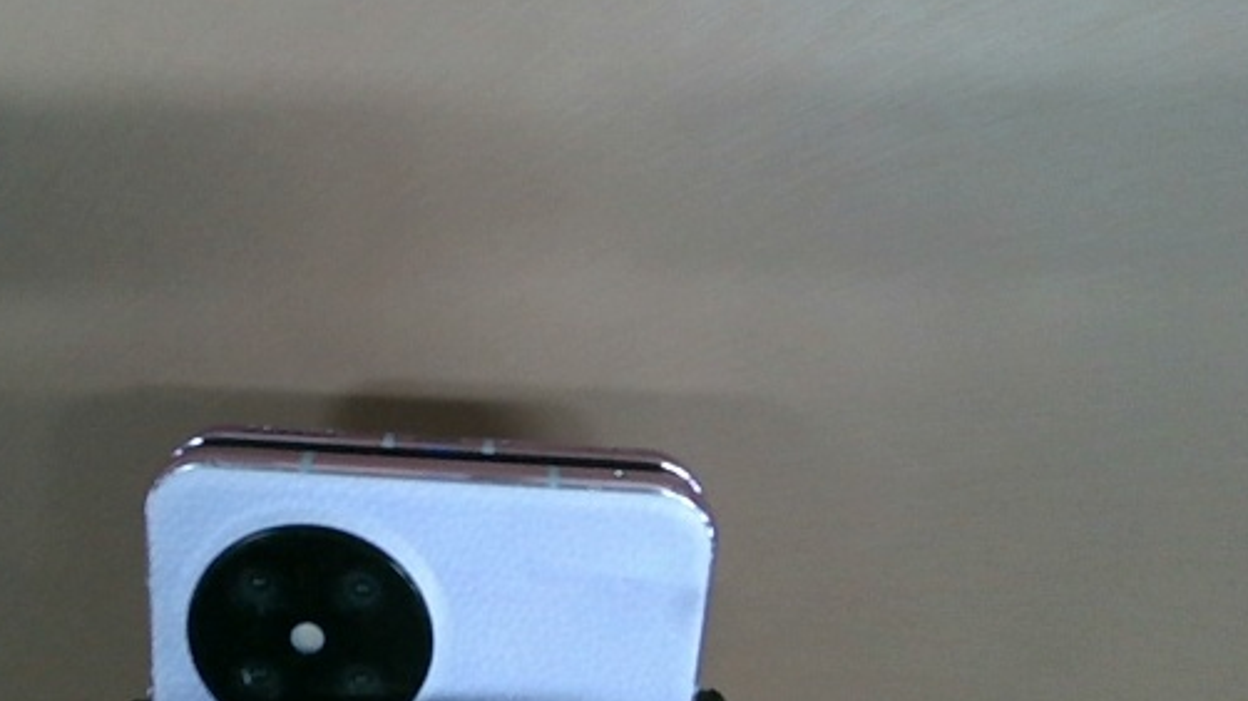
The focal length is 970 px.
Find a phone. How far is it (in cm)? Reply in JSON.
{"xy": [423, 647], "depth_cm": 12.7}
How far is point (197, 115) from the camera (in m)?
0.150
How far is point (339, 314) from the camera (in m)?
0.160
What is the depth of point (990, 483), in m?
0.171
